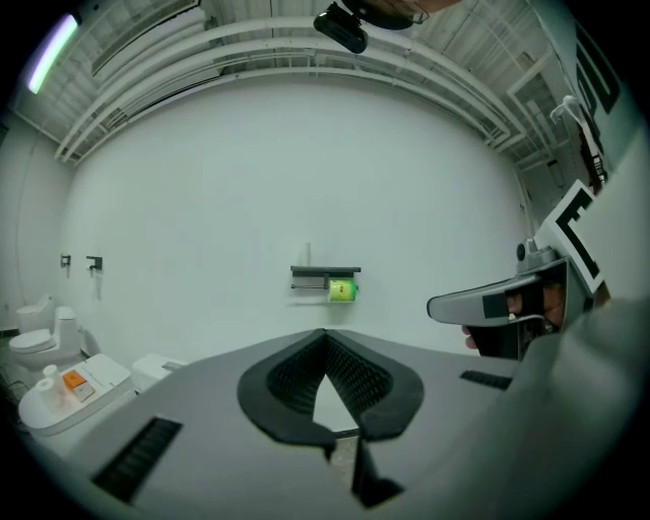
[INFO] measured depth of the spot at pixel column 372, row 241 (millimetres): 731
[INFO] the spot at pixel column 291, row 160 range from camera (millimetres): 723
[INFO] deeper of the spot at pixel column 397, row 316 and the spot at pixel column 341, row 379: spot at pixel column 397, row 316
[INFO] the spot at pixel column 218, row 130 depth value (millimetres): 698
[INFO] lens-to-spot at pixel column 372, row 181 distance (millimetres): 756
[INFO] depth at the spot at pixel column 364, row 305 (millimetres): 704
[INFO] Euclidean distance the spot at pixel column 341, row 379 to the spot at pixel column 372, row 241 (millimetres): 703
